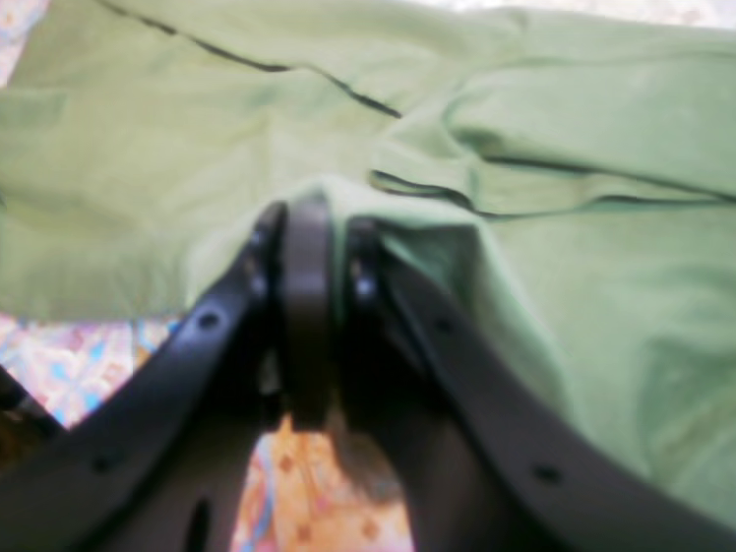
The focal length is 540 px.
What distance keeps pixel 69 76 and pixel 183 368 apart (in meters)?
0.460

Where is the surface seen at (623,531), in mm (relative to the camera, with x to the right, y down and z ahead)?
(24, 24, 52)

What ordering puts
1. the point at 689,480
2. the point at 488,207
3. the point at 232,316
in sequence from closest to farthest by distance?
the point at 232,316 → the point at 689,480 → the point at 488,207

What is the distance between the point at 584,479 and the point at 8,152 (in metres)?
0.484

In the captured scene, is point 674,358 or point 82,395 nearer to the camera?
point 674,358

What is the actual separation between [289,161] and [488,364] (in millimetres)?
273

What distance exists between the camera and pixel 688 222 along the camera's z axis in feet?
0.794

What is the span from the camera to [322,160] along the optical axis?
0.321 m

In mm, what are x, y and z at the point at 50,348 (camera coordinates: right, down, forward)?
(-215, 49, 348)

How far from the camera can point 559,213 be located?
26.3 centimetres

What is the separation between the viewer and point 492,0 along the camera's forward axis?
318 millimetres

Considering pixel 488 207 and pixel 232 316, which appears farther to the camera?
pixel 488 207

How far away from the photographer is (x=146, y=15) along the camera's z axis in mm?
418

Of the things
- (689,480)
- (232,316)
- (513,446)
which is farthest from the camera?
(689,480)

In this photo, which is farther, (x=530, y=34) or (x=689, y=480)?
(x=530, y=34)

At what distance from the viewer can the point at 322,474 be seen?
0.259 m

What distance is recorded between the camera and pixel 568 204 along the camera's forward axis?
26.3 centimetres

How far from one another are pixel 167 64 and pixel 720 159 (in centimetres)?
35.4

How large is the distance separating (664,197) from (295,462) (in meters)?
0.210

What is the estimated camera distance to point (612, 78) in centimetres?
27.6

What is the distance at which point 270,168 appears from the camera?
331mm

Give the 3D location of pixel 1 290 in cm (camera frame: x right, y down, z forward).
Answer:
(-26.5, 1.1, 36.8)

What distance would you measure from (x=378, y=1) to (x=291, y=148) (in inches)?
4.28
